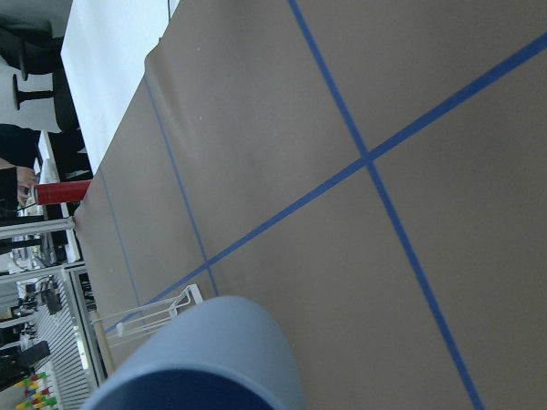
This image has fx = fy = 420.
Roughly how far is the surface at (517, 390) from the surface at (354, 95) in the actual scene? Round it. Tell me briefly.
=> 12 in or so.
Range to the surface at (365, 276)? Round it. Answer in a sentence.
=> Its depth is about 18 in.
What distance separates the surface at (203, 353) from the camera? Round it. Answer in a sentence.
=> It's 5 in away.
Distance from camera to the surface at (129, 260): does it exceed 60 in? Yes or no?
=> No.
Distance between the surface at (365, 276) and the surface at (203, 353) please
Round it. Answer in a sentence.
=> I'd say 14 in.
What is the Euclidean distance between the surface at (460, 331) and the surface at (167, 216)? Round it. Answer in a sentence.
=> The distance is about 24 in.
How far is the surface at (517, 390) from where the picture was taken? Round it. Tell me briefly.
=> Approximately 14 in.
For this image, determine the depth of the surface at (460, 331). Round it. Tell me briefly.
=> About 15 in.
